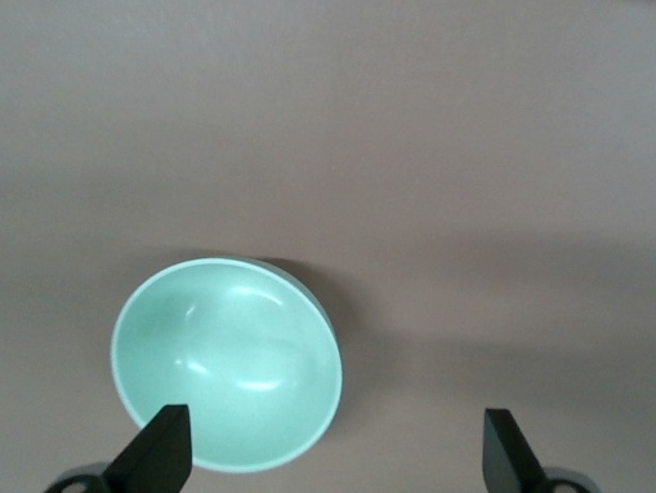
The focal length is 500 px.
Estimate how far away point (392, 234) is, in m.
0.318
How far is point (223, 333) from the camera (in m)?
0.334
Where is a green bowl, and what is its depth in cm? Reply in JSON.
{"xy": [226, 337], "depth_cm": 33.5}
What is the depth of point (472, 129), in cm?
30.1
